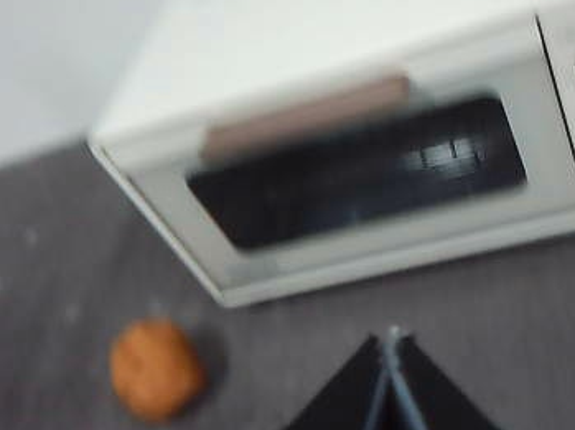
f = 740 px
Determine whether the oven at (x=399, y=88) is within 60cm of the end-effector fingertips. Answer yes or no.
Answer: Yes.
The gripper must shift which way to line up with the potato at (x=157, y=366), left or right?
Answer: left
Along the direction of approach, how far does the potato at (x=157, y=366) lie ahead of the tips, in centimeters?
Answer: 33.6
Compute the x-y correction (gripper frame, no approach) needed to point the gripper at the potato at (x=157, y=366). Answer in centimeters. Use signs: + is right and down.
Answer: (-16.8, 22.3)
